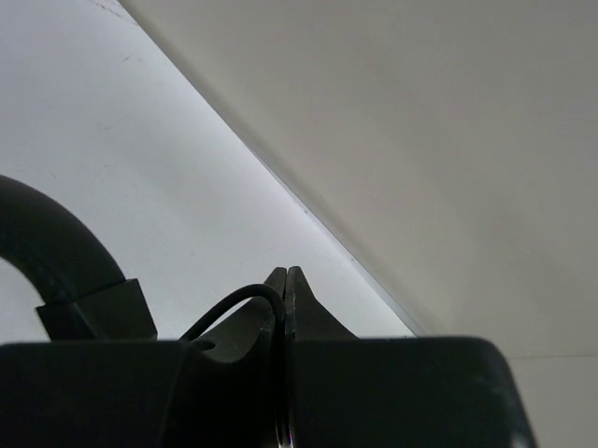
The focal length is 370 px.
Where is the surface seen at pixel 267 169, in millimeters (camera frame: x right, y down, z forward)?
(-59, -103, 663)

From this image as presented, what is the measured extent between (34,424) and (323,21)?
511 mm

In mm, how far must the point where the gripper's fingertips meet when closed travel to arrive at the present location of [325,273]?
515

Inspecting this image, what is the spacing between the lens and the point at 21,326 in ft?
1.335

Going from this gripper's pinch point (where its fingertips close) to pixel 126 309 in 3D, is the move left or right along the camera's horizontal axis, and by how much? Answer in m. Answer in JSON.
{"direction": "left", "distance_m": 0.045}

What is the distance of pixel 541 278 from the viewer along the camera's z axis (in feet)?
1.755

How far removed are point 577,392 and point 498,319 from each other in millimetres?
146

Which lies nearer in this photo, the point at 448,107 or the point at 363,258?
the point at 448,107

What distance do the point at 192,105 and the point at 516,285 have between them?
1.957 ft

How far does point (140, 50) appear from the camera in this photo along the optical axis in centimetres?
59.8

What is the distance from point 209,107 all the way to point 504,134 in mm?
457

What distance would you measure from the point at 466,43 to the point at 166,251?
45.3 cm

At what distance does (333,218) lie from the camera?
68.9cm

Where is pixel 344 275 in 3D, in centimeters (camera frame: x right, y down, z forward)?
(8.0, 9.0, 67.9)

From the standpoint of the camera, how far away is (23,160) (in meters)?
0.459

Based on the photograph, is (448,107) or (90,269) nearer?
(90,269)

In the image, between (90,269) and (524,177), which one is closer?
(90,269)

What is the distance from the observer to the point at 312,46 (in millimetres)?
488

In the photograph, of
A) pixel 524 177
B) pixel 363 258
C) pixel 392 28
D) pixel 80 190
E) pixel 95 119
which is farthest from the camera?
pixel 363 258

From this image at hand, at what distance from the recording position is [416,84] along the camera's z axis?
450mm

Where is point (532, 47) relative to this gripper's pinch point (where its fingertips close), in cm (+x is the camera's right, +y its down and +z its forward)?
(23.8, -20.0, 21.7)

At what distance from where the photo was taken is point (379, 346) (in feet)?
0.110

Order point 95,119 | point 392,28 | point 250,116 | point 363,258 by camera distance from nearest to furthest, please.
point 392,28 < point 95,119 < point 250,116 < point 363,258

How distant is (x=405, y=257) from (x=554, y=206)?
0.823 feet

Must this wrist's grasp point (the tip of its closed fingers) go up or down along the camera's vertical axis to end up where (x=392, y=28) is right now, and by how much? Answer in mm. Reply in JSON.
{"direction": "up", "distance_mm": 248}

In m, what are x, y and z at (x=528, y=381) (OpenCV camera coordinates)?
(0.395, 0.269, 0.633)

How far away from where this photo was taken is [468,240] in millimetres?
558
